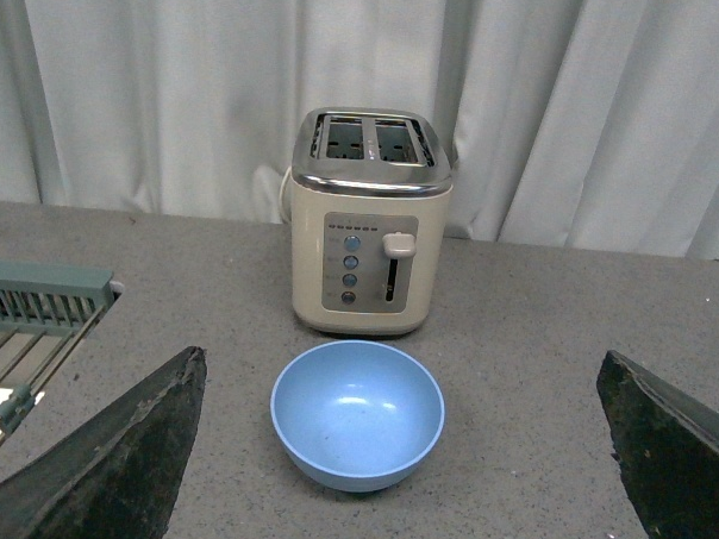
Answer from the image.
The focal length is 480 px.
### Which would the camera see as farther away: the point at 617,139 or the toaster seen at 371,234? Answer in a sentence.
Of the point at 617,139 and the toaster seen at 371,234, the one farther from the camera is the point at 617,139.

### Camera-to-blue bowl seen at 356,417 range? Answer in a sentence.
Judging by eye, the blue bowl seen at 356,417 is 0.423 metres from the camera.

### From the camera's point of view, is the point at 89,356 or the point at 167,189 farther away? Answer in a sentence.
Ranking the point at 167,189 and the point at 89,356 by depth, the farther comes out as the point at 167,189.

